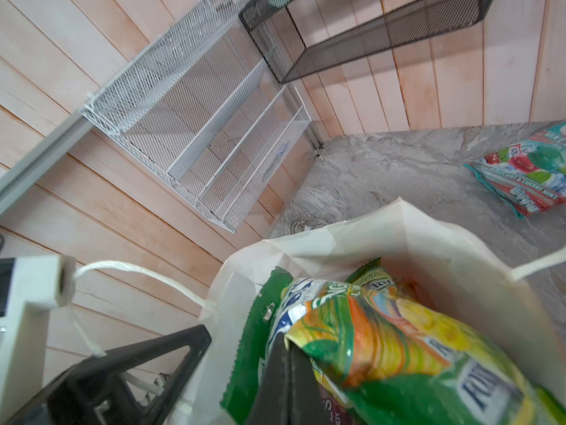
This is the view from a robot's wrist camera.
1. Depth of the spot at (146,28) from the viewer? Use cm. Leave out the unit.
45.7
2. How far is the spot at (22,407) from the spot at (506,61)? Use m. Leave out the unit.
0.631
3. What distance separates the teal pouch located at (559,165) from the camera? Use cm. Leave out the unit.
31.8
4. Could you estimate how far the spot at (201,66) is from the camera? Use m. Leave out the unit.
0.521
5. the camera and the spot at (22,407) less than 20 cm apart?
yes
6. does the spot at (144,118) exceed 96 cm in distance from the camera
no
